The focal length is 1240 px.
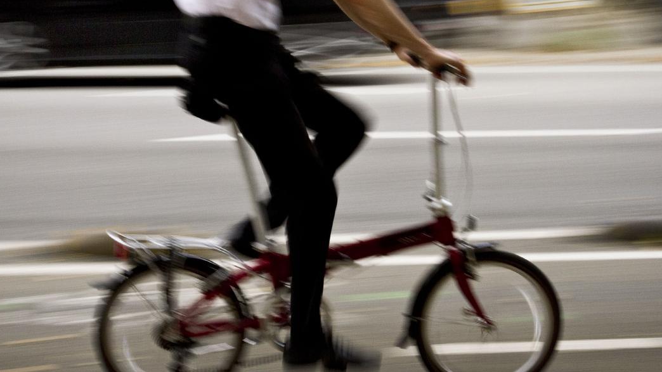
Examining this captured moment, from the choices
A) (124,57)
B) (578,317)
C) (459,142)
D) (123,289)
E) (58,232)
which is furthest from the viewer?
(124,57)

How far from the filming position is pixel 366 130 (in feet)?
13.5

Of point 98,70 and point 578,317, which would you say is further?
point 98,70

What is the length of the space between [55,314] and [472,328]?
6.19ft

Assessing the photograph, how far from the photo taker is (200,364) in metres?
4.30

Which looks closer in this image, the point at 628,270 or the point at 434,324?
the point at 434,324

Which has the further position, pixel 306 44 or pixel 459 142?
pixel 306 44

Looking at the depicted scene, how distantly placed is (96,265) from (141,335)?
1.73 metres

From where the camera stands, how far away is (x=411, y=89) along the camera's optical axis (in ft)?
34.4

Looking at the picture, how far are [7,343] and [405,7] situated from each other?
6.93 metres

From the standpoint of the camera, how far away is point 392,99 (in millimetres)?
10015

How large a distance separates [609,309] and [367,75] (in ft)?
20.4

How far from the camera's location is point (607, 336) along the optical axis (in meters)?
4.93

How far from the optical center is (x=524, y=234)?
6408 millimetres

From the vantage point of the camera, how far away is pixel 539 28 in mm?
14096

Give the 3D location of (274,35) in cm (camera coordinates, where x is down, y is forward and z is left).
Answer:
(-47, 392, 18)

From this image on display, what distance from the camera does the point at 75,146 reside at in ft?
27.6

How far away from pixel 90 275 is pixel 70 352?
1.04 metres

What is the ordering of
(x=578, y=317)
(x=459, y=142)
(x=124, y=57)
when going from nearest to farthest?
(x=578, y=317), (x=459, y=142), (x=124, y=57)

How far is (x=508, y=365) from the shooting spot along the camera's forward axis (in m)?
4.36

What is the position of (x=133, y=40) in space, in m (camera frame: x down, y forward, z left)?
(-1.26, 10.67, 1.70)

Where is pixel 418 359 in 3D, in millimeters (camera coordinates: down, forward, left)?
(644, 4615, -326)

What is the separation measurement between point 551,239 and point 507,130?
2.59m
